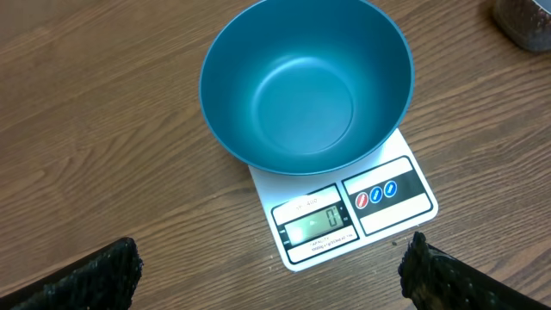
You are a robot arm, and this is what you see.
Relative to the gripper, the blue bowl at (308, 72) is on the right.
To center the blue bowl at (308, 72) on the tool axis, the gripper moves 3 centimeters right and 2 centimeters up.
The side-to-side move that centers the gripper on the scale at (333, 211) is 5 centimeters right.
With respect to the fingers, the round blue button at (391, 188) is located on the right.
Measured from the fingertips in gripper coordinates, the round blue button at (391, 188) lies 11 centimeters right, 7 centimeters down and 15 centimeters forward.
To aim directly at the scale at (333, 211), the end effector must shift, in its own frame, down.
